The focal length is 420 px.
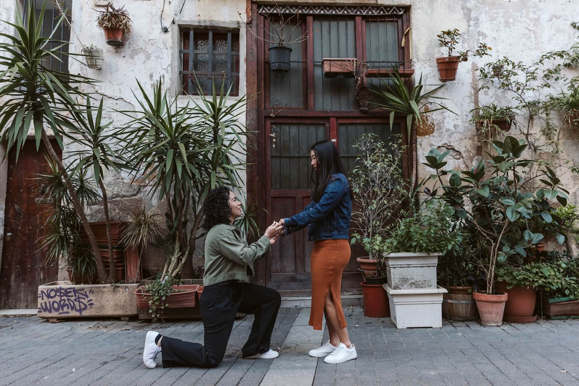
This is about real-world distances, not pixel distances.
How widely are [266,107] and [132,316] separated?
9.83ft

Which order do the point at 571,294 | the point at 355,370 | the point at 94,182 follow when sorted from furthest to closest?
the point at 94,182
the point at 571,294
the point at 355,370

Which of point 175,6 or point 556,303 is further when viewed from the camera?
point 175,6

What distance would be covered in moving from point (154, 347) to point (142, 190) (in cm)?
268

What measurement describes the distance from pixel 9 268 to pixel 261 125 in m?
3.70

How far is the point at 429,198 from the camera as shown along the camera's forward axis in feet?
16.4

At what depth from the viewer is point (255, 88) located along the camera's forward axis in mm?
5465

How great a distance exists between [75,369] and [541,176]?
5.46 meters

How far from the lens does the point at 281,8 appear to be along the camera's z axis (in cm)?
561

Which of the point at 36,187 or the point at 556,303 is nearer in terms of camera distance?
the point at 556,303

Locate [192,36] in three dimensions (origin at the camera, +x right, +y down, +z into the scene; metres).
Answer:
(-1.27, -2.05, 5.57)

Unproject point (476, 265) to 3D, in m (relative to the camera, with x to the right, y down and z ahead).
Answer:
(2.06, 0.80, 4.68)

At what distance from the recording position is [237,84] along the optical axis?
5.66 meters

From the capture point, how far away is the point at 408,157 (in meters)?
5.52

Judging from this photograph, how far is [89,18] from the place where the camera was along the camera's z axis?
17.8ft

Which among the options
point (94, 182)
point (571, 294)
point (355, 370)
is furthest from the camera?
point (94, 182)

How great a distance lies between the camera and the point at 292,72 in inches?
221

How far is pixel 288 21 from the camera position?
5676 mm

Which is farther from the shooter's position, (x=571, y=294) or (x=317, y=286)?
(x=571, y=294)

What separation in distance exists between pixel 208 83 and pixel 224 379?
3.97 meters

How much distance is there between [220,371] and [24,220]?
393 centimetres

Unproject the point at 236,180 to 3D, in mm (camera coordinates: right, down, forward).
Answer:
(-645, -156, 5207)

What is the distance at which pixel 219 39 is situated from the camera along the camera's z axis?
5.71 meters
